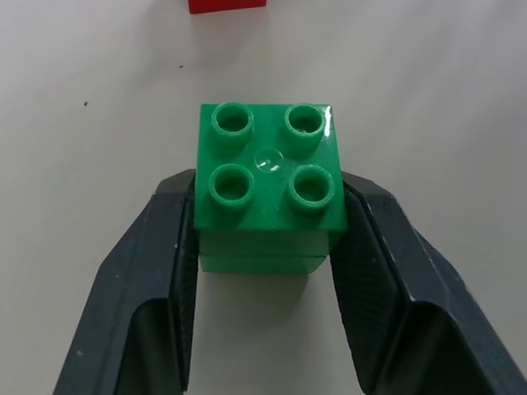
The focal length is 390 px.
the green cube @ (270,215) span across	30 mm.
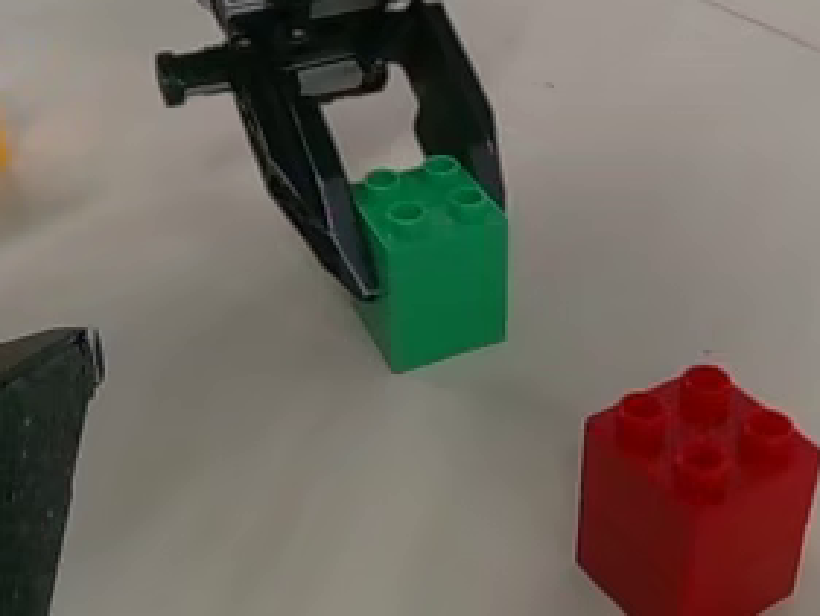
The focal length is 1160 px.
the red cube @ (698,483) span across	49 mm.
